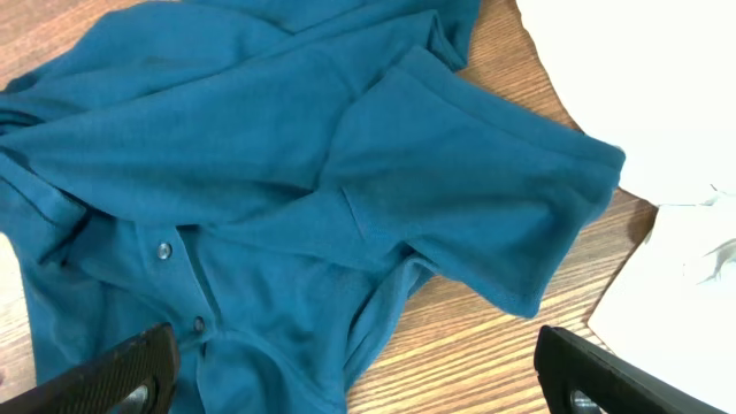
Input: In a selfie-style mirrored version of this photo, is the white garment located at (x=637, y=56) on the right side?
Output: no
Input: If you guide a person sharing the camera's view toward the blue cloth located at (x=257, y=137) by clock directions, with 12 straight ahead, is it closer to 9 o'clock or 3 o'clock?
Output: 9 o'clock
